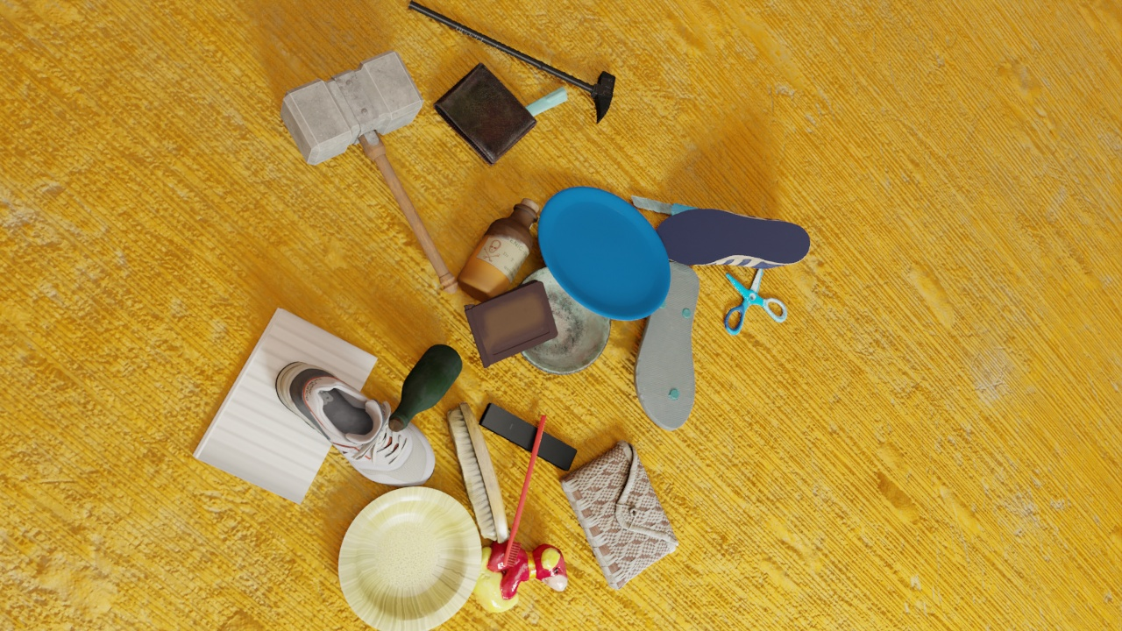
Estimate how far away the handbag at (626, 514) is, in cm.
116.8
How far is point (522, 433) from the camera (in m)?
1.135
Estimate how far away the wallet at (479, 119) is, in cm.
115.1
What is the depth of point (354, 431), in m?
0.952
